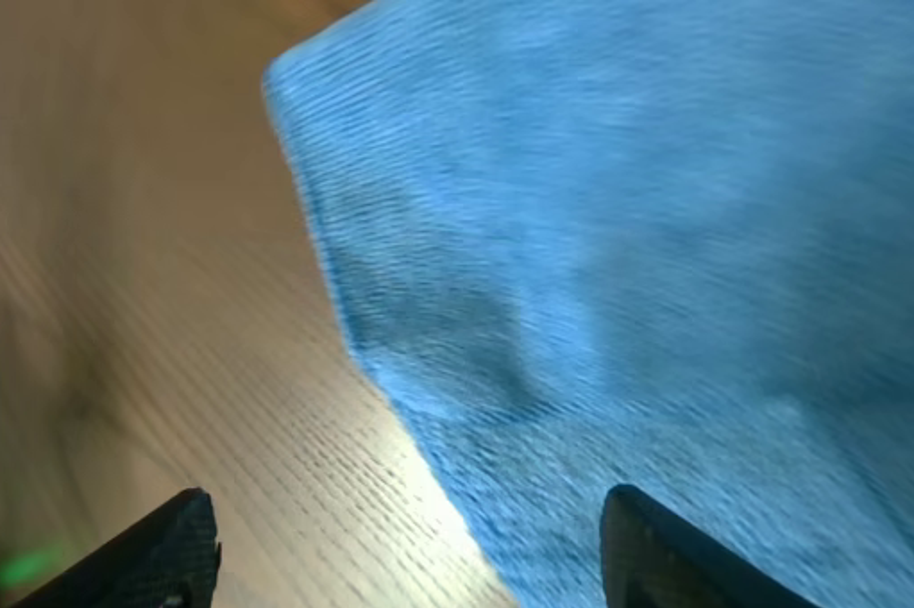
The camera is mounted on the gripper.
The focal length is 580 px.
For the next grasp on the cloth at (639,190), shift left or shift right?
right
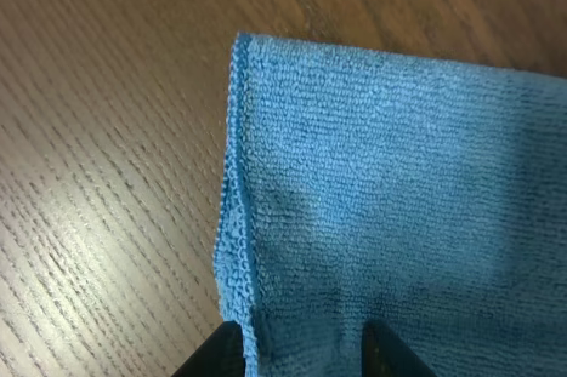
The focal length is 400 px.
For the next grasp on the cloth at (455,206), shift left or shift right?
right
